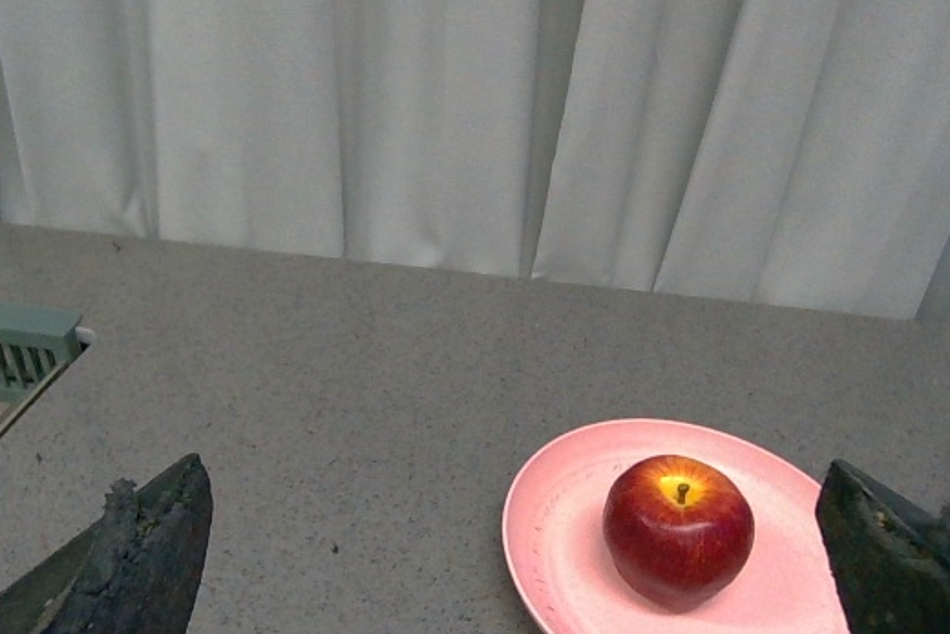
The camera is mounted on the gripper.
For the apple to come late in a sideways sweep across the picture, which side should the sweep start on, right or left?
Left.

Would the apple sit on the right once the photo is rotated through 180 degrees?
No.

